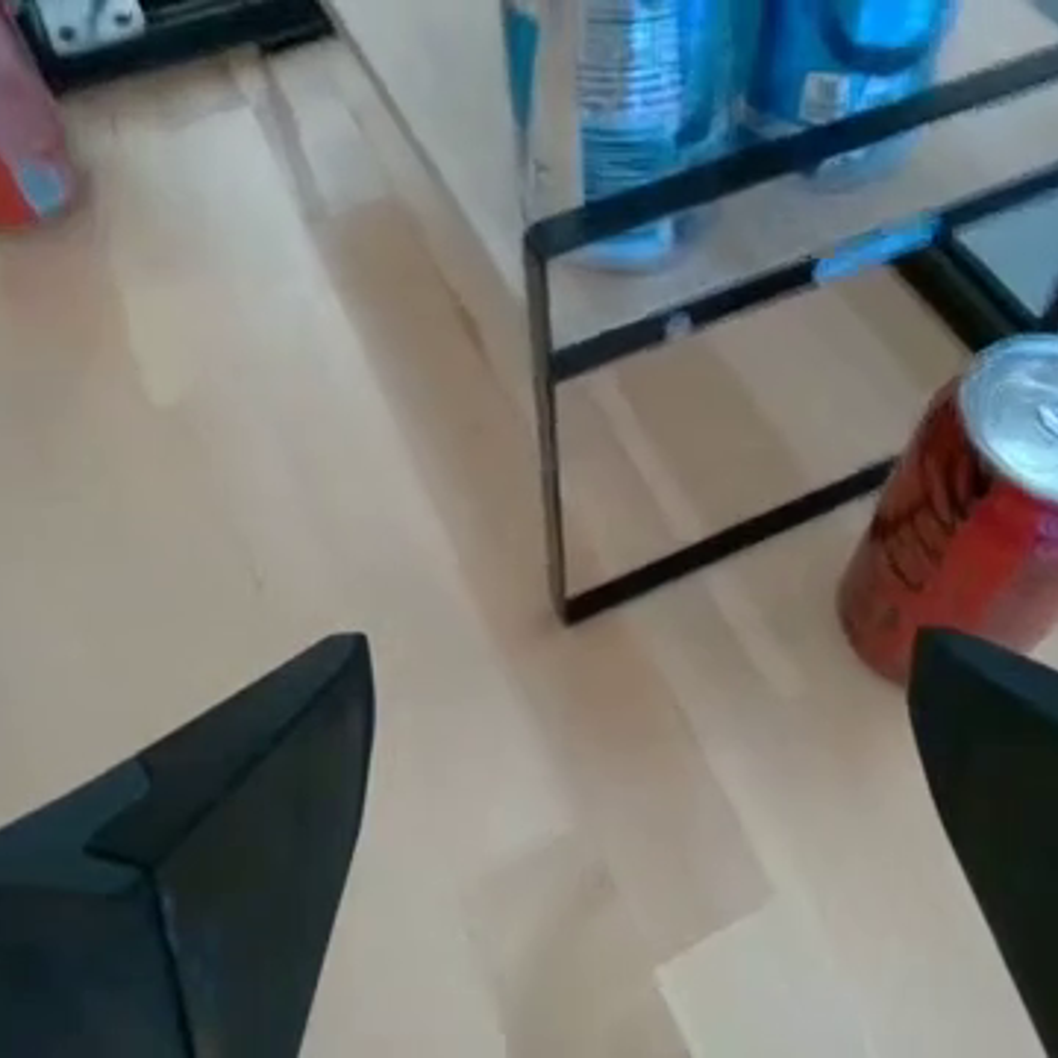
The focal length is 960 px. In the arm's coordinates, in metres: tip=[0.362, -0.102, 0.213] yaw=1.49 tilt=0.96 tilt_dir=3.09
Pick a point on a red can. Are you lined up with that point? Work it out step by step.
Red can: pixel (1018, 506)
Spot straight below the gripper: (613, 997)
Gap right in the picture: about 0.106 m
Gap up in the picture: about 0.096 m
Picture right, in the arm's axes = (cos(yaw), sin(yaw)) = (cos(1.49), sin(1.49)) = (0.081, 0.997)
Picture up, in the arm's axes = (-sin(yaw), cos(yaw)) = (-0.997, 0.081)
Move = gap right * picture right + gap up * picture up = 0.106 * (0.081, 0.997) + 0.096 * (-0.997, 0.081) = (-0.087, 0.113) m
New position = tip + move = (0.362, -0.102) + (-0.087, 0.113) = (0.275, 0.011) m
Distance to move = sqrt((-0.087)^2 + 0.113^2) = 0.143 m
Lined up (within 0.02 m)? 0.143 >= 0.02, so no
